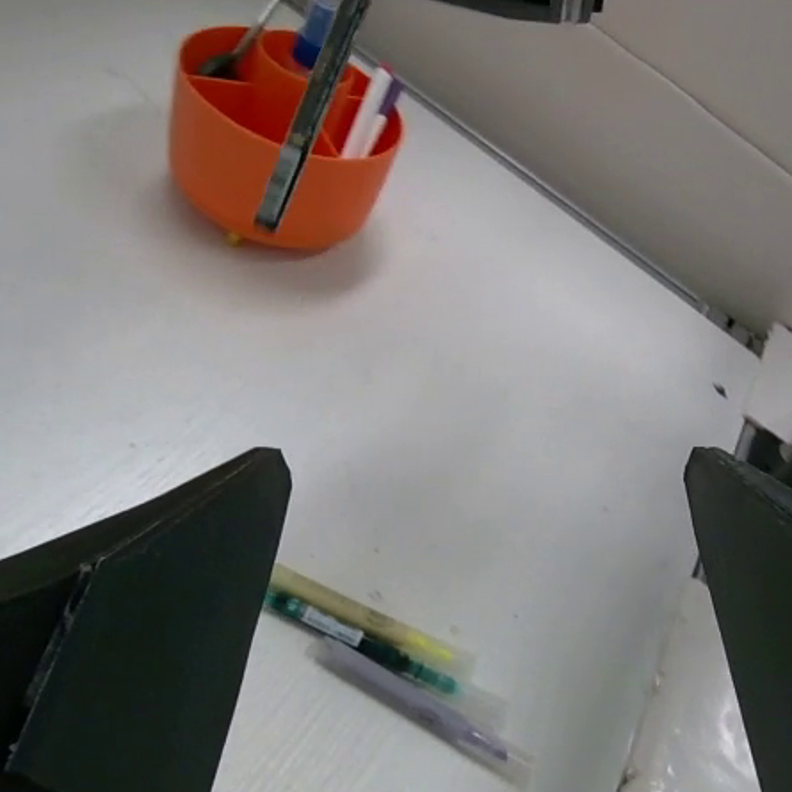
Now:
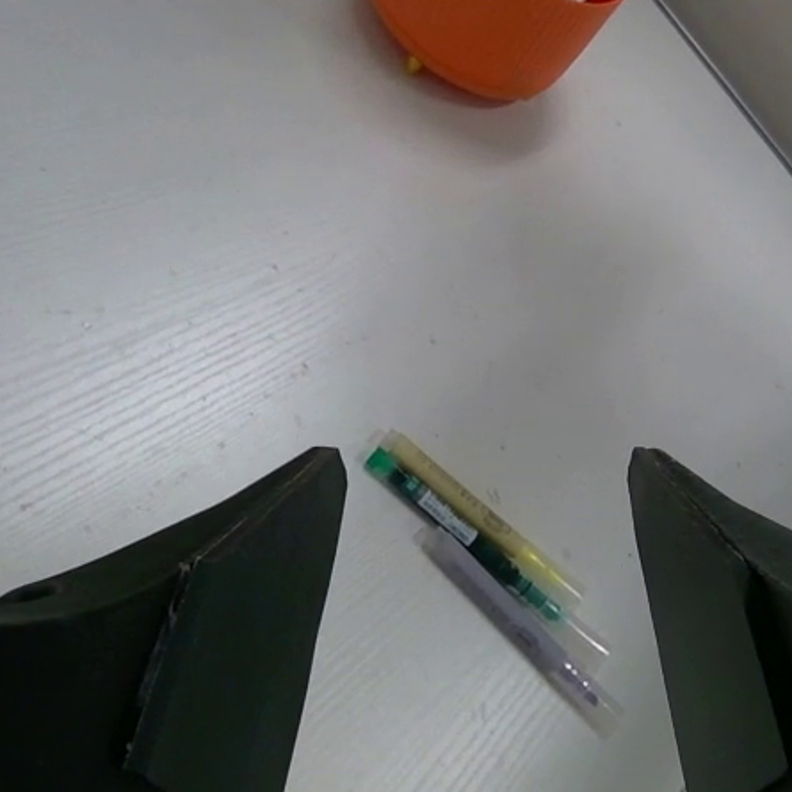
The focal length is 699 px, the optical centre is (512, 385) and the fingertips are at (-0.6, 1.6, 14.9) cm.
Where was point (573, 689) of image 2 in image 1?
[482, 751]
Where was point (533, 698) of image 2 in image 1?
[447, 770]
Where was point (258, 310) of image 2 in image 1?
[124, 487]
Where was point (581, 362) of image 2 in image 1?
[441, 456]
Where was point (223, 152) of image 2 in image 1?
[65, 356]
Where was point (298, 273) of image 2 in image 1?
[156, 445]
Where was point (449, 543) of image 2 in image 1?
[339, 649]
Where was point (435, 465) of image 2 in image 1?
[312, 582]
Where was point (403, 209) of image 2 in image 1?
[246, 363]
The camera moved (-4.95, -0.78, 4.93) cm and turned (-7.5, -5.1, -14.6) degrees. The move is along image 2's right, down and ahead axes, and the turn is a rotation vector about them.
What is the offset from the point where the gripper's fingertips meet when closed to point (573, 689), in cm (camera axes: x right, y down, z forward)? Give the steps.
In image 1: (482, 751)
Lens distortion: small
Corrected for the turn = (482, 751) rotated by (7.5, 5.1, 14.6) degrees = (469, 630)
Disparity in x = 469 − 573 = -104 px
Pixels from centre = 469 − 512 = -43 px
Depth = (focal length × move right − pixels from centre × move ahead) ÷ disparity = (699 × (-4.95) − (-43) × 4.93) ÷ (-104) = (-3460.05 − (-211.99)) ÷ (-104) = -3248.06 ÷ (-104) = 31.2 cm
Right of the camera = (x − centre x) × depth ÷ focal length = (573 − 512) × 31.2 ÷ 699 = 2.7 cm
Down from the camera = (y − centre y) × depth ÷ focal length = (689 − 385) × 31.2 ÷ 699 = 13.6 cm
Offset = (right, down, depth) − fingertips = (2.7, 13.6, 31.2) − (-0.6, 1.6, 14.9) = (3.3, 12.0, 16.3) cm
Between the fingers? no
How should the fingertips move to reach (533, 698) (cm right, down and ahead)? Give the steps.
In image 1: (447, 770)
Lens distortion: small
Corrected for the turn = (447, 770) rotated by (7.5, 5.1, 14.6) degrees = (433, 637)
Disparity in x = 433 − 533 = -100 px
Pixels from centre = 433 − 512 = -79 px
Depth = (focal length × move right − pixels from centre × move ahead) ÷ disparity = (699 × (-4.95) − (-79) × 4.93) ÷ (-100) = (-3460.05 − (-389.47)) ÷ (-100) = -3070.58 ÷ (-100) = 30.7 cm
Right of the camera = (x − centre x) × depth ÷ focal length = (533 − 512) × 30.7 ÷ 699 = 0.9 cm
Down from the camera = (y − centre y) × depth ÷ focal length = (698 − 385) × 30.7 ÷ 699 = 13.7 cm
Offset = (right, down, depth) − fingertips = (0.9, 13.7, 30.7) − (-0.6, 1.6, 14.9) = (1.5, 12.1, 15.8) cm
Between the fingers? no
